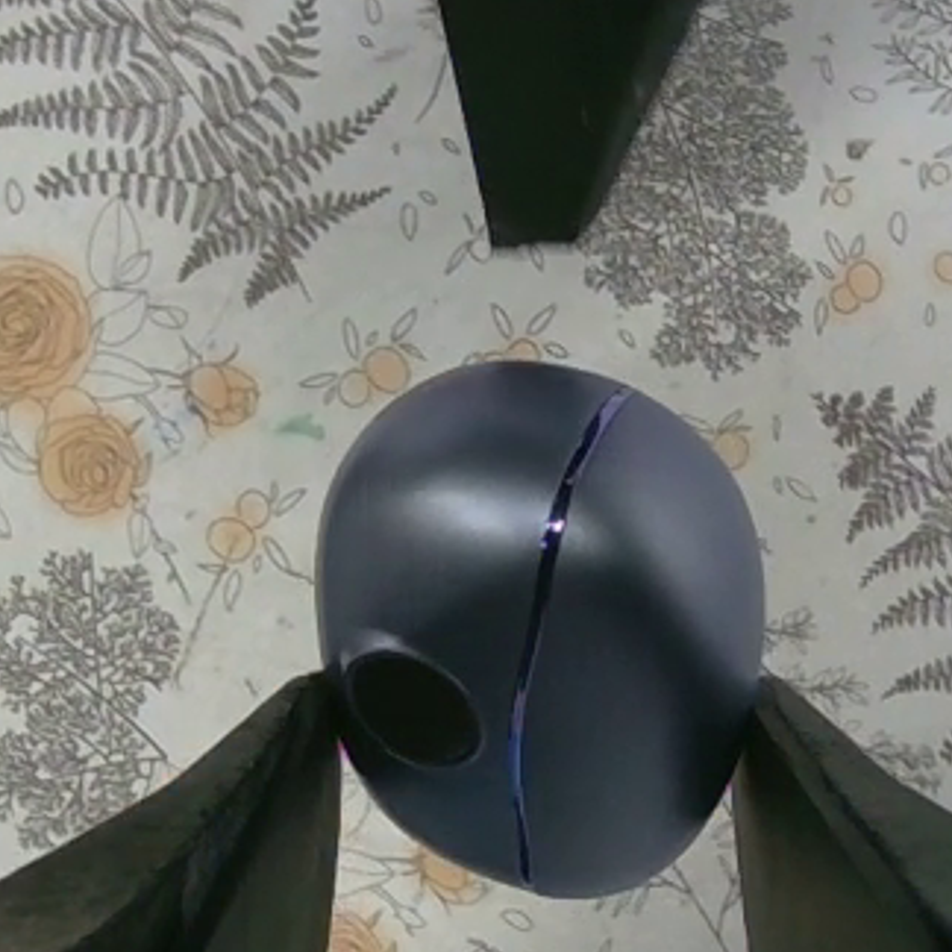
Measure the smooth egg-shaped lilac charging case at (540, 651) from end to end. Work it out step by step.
Actual span ≈ 5.8 cm
Edge pixels: (540, 365), (540, 891)
Apparent span = 891 − 365 = 526 px
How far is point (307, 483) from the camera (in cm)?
33.9
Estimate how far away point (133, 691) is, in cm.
33.4
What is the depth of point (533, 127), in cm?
14.1
